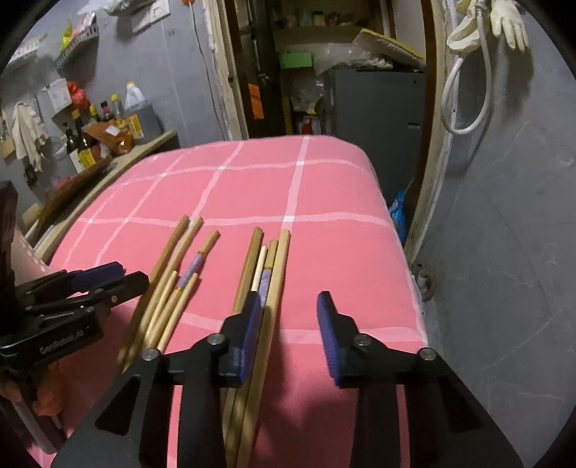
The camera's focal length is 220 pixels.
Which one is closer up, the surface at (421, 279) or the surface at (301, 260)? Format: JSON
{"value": "surface at (301, 260)"}
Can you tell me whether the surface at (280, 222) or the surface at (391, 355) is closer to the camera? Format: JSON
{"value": "surface at (391, 355)"}
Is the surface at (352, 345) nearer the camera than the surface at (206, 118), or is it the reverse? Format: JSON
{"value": "surface at (352, 345)"}
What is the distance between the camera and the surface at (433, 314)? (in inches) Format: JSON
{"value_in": 31.1}
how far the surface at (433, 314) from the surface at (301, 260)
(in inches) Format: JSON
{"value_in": 37.4}
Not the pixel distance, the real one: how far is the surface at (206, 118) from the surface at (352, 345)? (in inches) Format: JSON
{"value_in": 31.3}
